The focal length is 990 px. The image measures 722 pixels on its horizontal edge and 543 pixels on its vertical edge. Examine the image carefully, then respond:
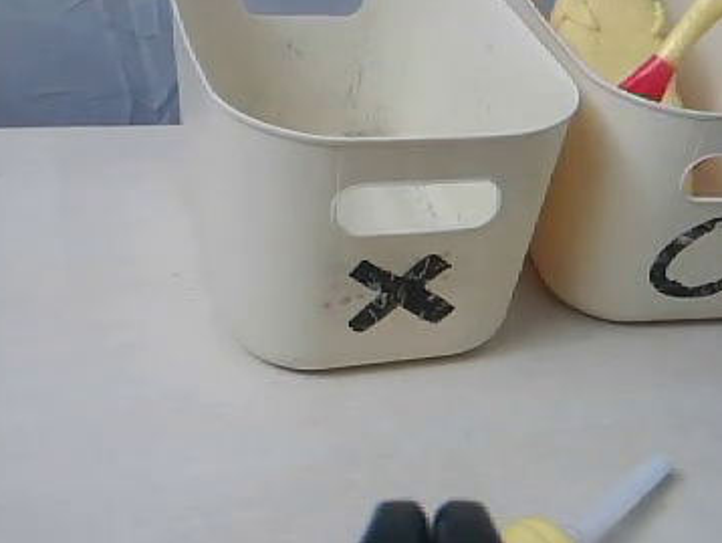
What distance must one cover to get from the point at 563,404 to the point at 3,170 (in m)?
0.37

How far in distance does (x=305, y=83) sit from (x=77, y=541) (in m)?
0.34

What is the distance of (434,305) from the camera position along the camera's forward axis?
0.49 m

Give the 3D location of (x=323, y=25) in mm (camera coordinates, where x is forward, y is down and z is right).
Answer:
(640, -156, -23)

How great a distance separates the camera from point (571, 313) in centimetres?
57.9

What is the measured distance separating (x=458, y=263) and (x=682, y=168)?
12.6 cm

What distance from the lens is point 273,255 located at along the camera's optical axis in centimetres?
46.0

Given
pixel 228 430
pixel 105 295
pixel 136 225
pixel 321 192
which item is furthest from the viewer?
pixel 136 225

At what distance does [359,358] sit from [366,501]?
0.275 feet

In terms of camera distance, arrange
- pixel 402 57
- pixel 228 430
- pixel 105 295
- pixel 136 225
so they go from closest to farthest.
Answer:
pixel 228 430 → pixel 105 295 → pixel 136 225 → pixel 402 57

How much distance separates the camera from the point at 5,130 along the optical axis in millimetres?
669

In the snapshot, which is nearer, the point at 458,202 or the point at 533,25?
the point at 533,25

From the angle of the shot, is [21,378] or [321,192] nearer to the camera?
[321,192]

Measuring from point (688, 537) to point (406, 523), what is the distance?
0.39 m

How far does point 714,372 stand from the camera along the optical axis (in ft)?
1.80

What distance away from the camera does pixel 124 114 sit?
85.9 cm

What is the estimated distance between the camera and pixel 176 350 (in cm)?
51.9

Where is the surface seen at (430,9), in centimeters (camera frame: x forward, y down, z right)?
(62.3, -16.3, 4.4)

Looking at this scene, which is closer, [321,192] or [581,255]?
[321,192]

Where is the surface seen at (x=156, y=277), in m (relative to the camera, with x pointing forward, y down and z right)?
(0.565, 0.004, -0.114)

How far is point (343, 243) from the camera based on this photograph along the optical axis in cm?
45.1

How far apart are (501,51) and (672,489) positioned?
254mm

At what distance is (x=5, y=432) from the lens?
0.46m
